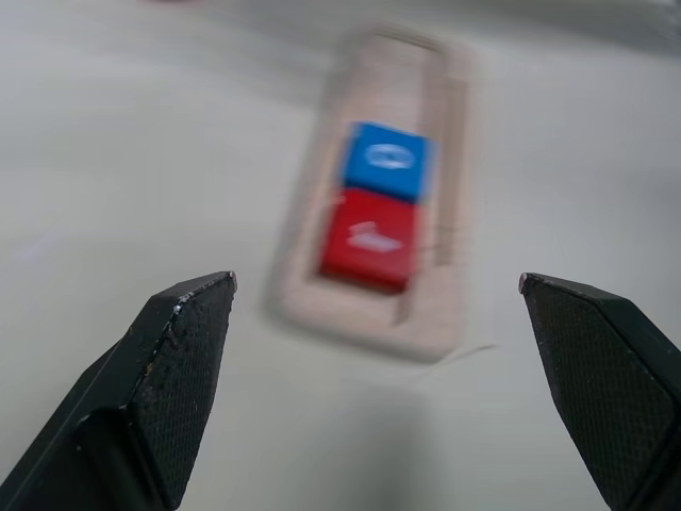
Measured from the camera, the tray at (x=443, y=201) is 15.6 cm away.
The surface at (x=474, y=73) has a depth from the camera of 20.3 cm.
The distance between the lens and the surface at (x=179, y=462) is 6.9 cm.
The surface at (x=295, y=226) lies at roughly 13.9 cm from the camera.
By my estimate, the surface at (x=436, y=438) is 11.3 cm from the camera.
Of the surface at (x=459, y=235) and the surface at (x=308, y=343), the one sitting further away is the surface at (x=459, y=235).
The surface at (x=125, y=352) has a depth from the camera of 6.3 cm.
